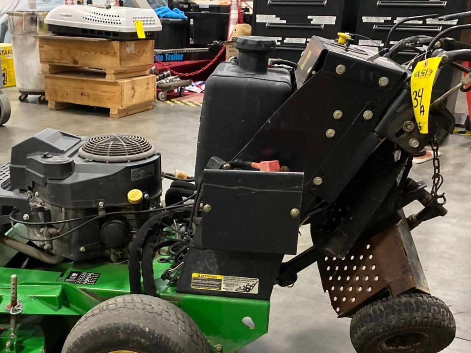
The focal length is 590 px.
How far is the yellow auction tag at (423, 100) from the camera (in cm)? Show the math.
Endpoints: (435, 56), (422, 134)
Real size ≈ 21.4 cm
Size in pixels = √((435 − 422)² + (134 − 56)²) = 79 px
Depth = focal length × real size ÷ size in pixels = 590 × 21.4 ÷ 79 = 159.8 cm
